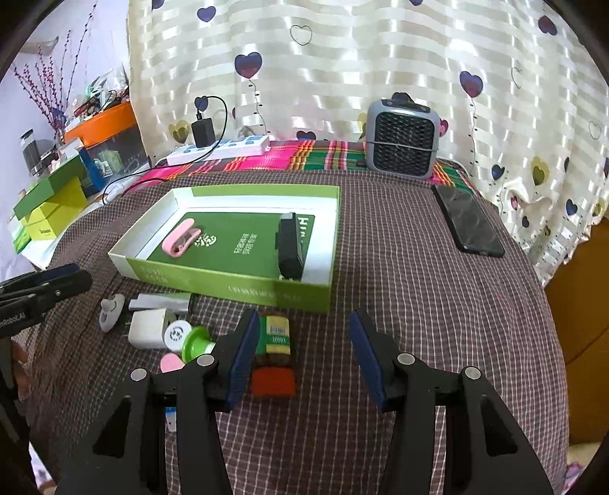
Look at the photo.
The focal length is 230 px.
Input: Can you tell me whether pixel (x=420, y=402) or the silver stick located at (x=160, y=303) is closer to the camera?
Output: Pixel (x=420, y=402).
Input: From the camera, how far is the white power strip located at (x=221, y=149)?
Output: ~45.0 cm.
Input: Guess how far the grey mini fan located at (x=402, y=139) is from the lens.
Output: ~29.9 cm.
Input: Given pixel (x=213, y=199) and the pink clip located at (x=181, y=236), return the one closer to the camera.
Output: The pink clip located at (x=181, y=236).
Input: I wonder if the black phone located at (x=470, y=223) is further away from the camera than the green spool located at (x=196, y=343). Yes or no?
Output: Yes.
